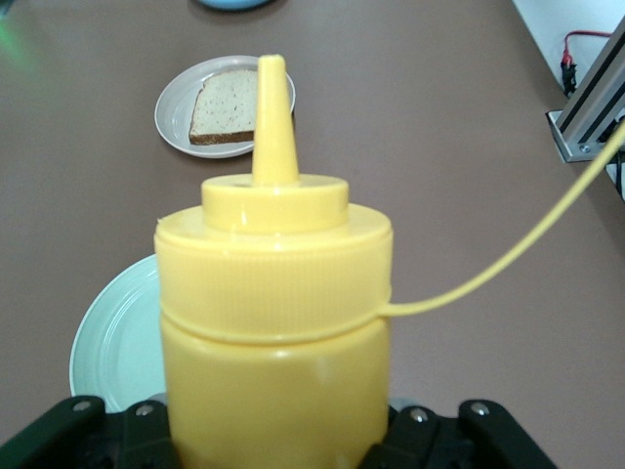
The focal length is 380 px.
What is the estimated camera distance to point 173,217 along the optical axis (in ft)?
0.311

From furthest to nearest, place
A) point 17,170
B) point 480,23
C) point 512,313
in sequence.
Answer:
point 480,23
point 17,170
point 512,313

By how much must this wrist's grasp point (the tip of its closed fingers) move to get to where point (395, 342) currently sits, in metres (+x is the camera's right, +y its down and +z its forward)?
(0.091, 0.045, 0.207)

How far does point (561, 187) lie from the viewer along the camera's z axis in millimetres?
447

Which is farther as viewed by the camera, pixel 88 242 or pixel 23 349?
pixel 88 242

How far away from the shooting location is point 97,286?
42.4 cm

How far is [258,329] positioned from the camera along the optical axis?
7.4cm

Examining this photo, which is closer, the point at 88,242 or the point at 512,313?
the point at 512,313

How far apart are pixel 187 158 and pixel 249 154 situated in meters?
0.086

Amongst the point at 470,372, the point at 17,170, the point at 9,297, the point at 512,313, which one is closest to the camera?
the point at 470,372

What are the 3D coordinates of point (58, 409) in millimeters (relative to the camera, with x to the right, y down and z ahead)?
(-68, 46, 99)

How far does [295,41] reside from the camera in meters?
0.619

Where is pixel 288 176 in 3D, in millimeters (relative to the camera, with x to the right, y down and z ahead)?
(-6, -14, 89)

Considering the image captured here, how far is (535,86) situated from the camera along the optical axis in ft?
1.742

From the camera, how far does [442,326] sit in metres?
0.375

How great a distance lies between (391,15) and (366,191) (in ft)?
1.223

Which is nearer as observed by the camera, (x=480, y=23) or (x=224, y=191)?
(x=224, y=191)

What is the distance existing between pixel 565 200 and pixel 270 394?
46.5cm

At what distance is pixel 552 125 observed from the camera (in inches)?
19.21

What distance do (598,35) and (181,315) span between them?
753 mm

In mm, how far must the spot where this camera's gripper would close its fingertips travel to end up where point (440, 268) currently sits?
285

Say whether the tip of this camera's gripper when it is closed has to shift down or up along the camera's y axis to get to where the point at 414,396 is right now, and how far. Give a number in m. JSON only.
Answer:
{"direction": "down", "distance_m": 0.088}

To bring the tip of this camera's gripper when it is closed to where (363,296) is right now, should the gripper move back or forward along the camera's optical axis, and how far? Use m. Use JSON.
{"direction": "forward", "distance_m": 0.032}

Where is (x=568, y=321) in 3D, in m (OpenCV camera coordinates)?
(0.250, 0.085, 0.369)

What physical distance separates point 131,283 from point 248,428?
37.1cm

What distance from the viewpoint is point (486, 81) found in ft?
1.780

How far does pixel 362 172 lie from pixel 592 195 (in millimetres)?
269
